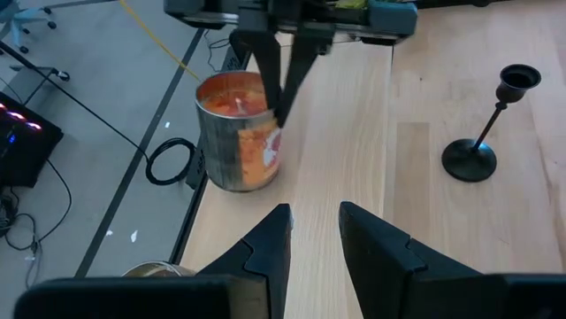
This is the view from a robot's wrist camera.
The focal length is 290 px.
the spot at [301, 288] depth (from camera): 251 mm
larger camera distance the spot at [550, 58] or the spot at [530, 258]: the spot at [550, 58]
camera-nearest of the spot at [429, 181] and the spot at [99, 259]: the spot at [429, 181]
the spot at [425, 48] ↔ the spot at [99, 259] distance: 1736 mm
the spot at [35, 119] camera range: 1978 mm
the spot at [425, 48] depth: 533 mm
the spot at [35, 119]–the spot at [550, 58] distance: 2654 mm
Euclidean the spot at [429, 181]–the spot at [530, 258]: 143 mm
